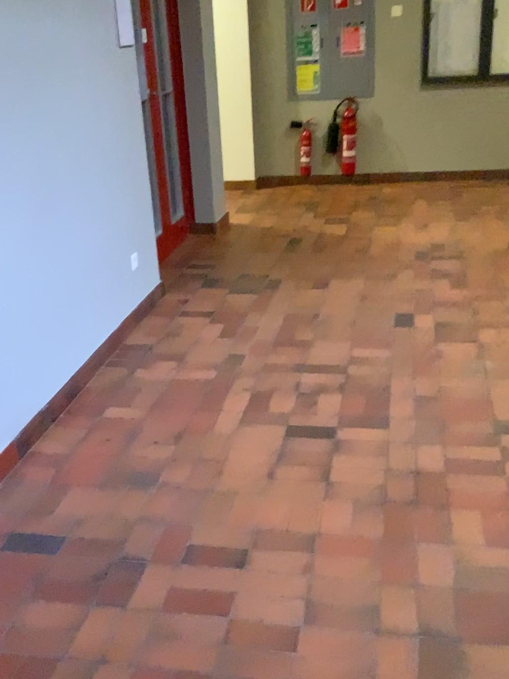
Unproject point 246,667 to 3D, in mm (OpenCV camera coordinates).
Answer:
(-19, 827, 1942)

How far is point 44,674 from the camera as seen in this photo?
1.95m

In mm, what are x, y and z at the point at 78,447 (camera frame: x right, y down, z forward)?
(-688, 419, 3016)

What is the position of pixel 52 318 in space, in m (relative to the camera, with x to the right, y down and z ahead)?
(-0.85, -0.09, 3.27)

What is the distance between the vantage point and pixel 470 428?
3011 mm

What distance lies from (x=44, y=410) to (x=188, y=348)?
2.95 ft

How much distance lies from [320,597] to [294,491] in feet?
1.80

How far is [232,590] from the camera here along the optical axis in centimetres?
222

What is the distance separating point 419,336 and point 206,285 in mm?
1472

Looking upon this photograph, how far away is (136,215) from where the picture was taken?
4.21 m

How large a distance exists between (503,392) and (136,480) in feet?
5.17

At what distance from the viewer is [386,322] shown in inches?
162

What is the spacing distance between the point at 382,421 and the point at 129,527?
1127 millimetres

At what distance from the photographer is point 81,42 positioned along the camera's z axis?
3511 mm

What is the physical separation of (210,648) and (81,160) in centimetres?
230

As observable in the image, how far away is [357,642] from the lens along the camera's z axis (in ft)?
6.57

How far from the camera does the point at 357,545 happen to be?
238 cm

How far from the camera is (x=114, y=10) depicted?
3862mm
